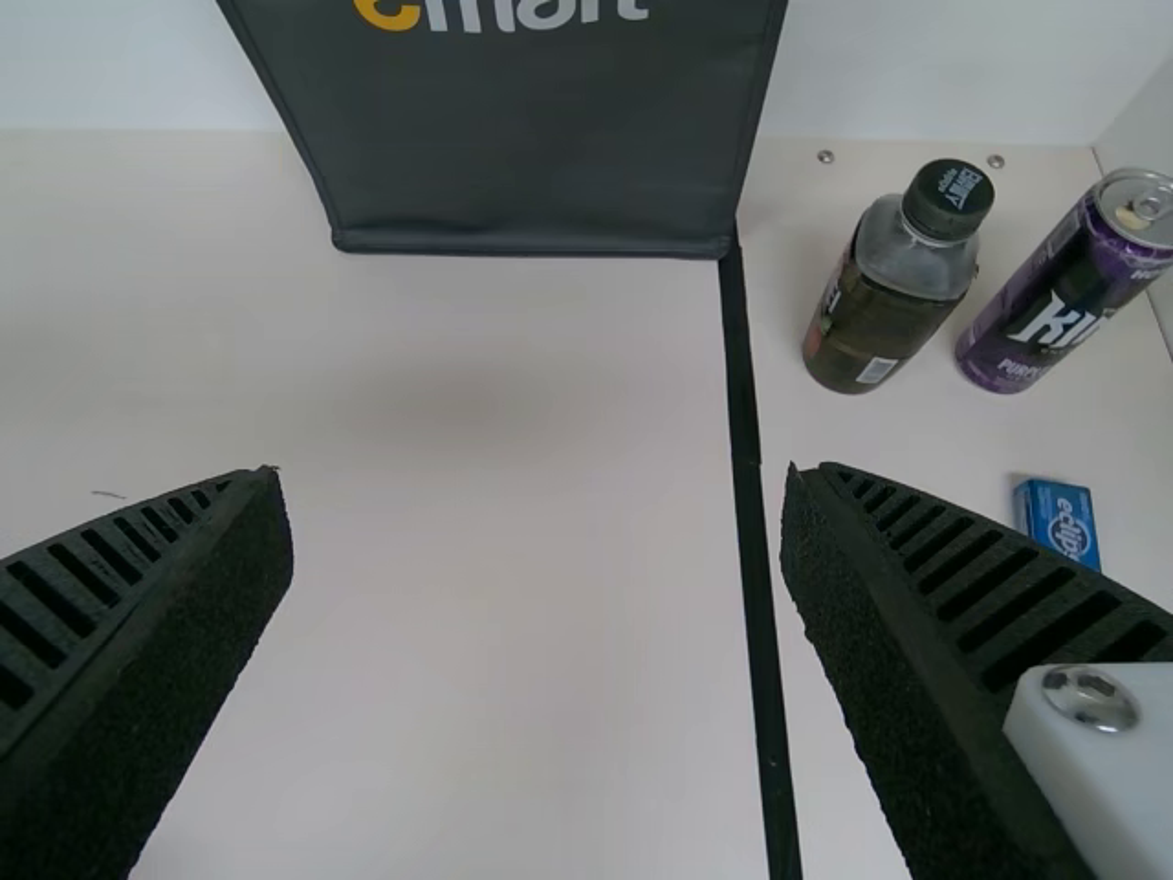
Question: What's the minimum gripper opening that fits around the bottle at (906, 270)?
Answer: Approximately 2.6 inches.

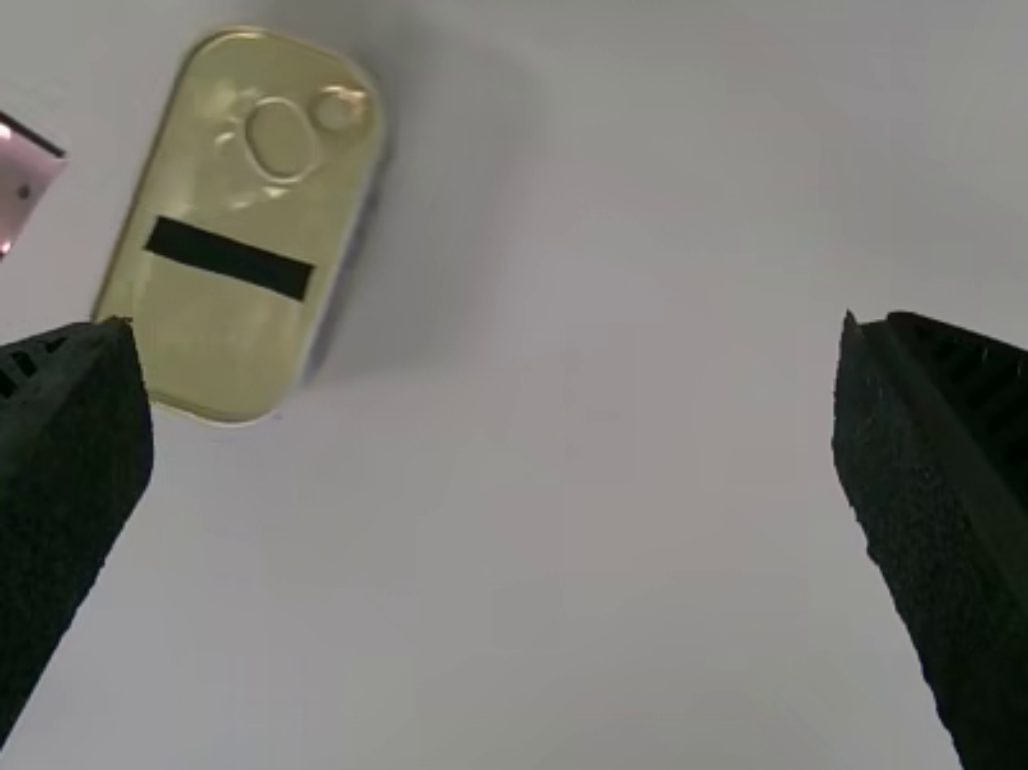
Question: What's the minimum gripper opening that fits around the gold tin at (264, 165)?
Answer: Approximately 2.2 inches.

